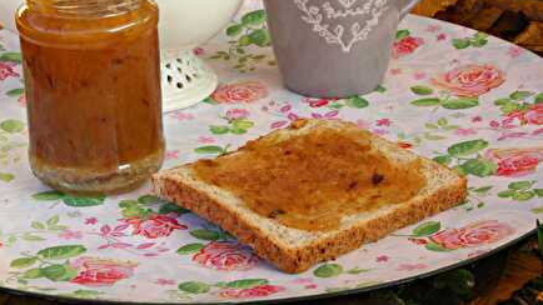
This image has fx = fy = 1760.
Give me the range from the camera to the slice of toast at pixel x=303, y=240. (in inches)
29.7 in
The length of the slice of toast at pixel x=303, y=240 is what, in inches?
5.3 in
